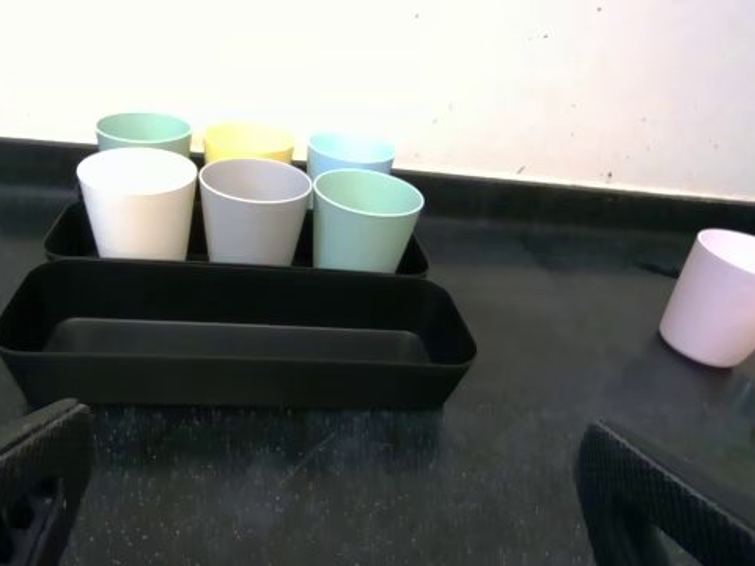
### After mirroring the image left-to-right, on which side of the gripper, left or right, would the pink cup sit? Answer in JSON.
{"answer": "left"}

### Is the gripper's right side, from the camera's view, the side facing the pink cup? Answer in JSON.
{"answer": "yes"}

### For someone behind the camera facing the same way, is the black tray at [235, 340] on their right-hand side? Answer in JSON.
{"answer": "no"}

